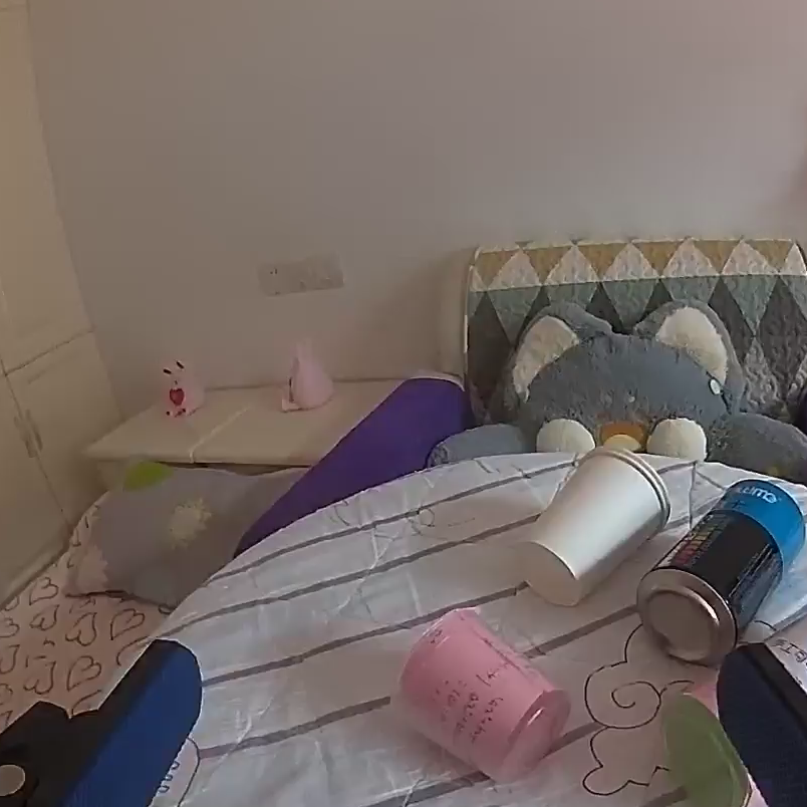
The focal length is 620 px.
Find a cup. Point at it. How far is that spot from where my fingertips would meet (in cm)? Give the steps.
Where the fingertips would meet: pixel (460, 643), depth ~ 12.9 cm
Cup: pixel (608, 507), depth ~ 38.1 cm
Ahead = object depth - fingertip depth = 38.1 - 12.9 = 25.2 cm
Right of the fingertips ~ 9.5 cm
Down from the fingertips ~ -1.5 cm
Total distance = sqrt(ahead**2 + right**2 + down**2) = sqrt(25.2**2 + 9.5**2 + (-1.5)**2) = 27.0 cm
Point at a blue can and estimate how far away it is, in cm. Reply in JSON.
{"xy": [709, 584], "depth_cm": 29.5}
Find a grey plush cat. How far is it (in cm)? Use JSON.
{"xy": [664, 389], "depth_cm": 93.7}
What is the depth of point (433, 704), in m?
0.274
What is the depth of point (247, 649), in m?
0.386
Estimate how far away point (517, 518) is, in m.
0.479
